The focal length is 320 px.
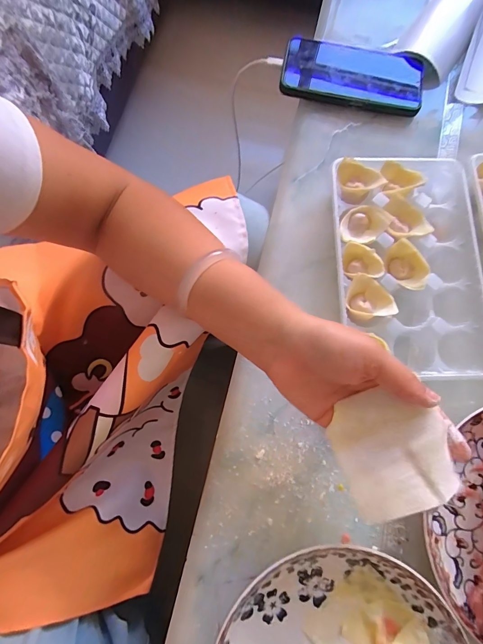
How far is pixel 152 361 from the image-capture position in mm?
315

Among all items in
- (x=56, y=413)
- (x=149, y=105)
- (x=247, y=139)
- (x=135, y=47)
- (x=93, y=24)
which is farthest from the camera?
(x=149, y=105)

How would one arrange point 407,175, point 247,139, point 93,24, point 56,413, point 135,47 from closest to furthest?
point 407,175, point 56,413, point 247,139, point 93,24, point 135,47

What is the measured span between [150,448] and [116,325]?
194mm

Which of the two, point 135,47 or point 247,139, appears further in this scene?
point 135,47

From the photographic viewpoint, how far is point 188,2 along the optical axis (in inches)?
41.17

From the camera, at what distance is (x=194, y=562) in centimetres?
27.9

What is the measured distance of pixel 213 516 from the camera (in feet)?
0.94

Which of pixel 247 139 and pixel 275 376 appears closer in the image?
pixel 275 376

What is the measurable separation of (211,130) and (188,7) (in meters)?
0.38

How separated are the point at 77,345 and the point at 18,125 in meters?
0.24

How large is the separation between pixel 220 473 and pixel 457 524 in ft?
0.69

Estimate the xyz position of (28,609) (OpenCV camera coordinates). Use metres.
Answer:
(-0.212, 0.286, 0.322)

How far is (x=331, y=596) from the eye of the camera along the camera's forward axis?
0.27 meters

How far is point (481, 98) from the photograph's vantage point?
0.38 m

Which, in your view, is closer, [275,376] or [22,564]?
[275,376]

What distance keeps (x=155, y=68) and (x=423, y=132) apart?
115.7 centimetres

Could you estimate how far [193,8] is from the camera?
1.04 metres

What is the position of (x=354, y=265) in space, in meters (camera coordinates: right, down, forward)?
(0.112, -0.056, 0.320)

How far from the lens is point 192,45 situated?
1164mm

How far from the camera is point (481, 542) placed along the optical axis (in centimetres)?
28.0

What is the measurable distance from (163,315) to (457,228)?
311 mm

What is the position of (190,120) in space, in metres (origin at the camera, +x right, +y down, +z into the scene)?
(-0.183, -0.728, 1.171)
